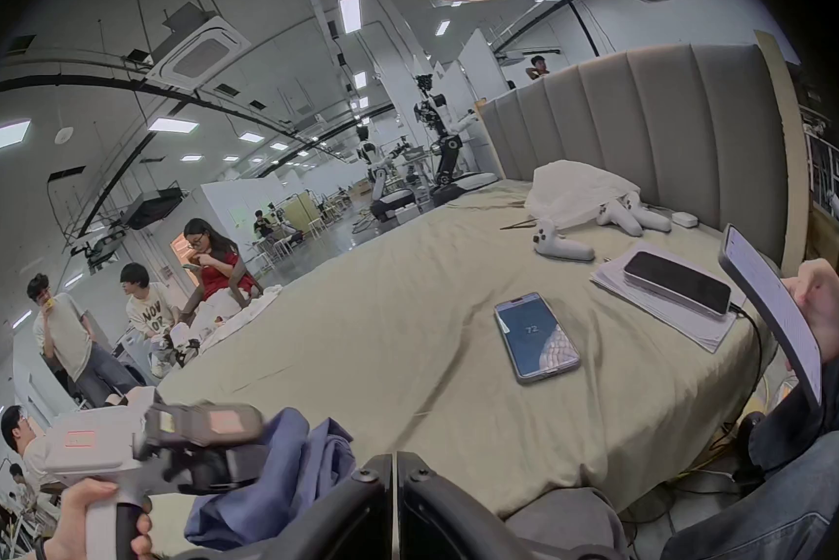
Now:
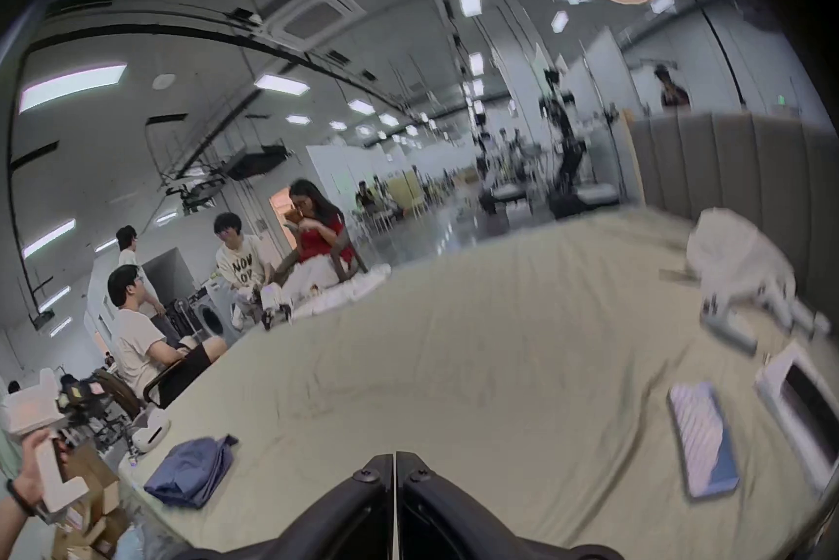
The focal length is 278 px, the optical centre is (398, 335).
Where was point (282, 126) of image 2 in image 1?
[176, 167]
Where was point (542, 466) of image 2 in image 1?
[381, 393]
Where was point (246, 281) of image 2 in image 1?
[158, 328]
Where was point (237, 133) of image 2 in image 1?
[133, 180]
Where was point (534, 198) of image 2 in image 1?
[422, 198]
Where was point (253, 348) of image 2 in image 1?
[172, 385]
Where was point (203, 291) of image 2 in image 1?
[120, 348]
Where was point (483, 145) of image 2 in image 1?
[367, 156]
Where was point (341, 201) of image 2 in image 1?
[239, 234]
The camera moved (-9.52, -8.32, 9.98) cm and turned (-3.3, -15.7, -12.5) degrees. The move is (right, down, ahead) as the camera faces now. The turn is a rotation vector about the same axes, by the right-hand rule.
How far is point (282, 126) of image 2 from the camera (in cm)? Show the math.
In image 1: (176, 167)
Lens distortion: too large to triangulate
Depth by eye ~ 557.2 cm
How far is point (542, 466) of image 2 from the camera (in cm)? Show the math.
In image 1: (381, 393)
Lens distortion: too large to triangulate
Depth by eye ~ 25.7 cm
